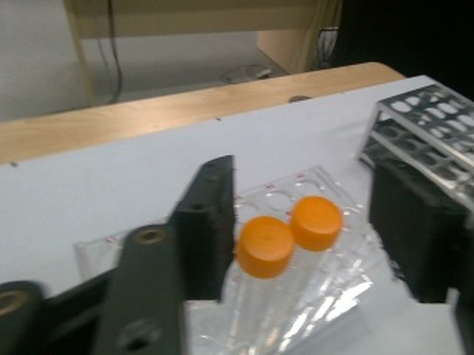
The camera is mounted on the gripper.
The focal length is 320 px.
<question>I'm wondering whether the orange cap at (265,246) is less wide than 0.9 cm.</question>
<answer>no</answer>
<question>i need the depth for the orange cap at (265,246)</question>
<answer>about 11 cm</answer>
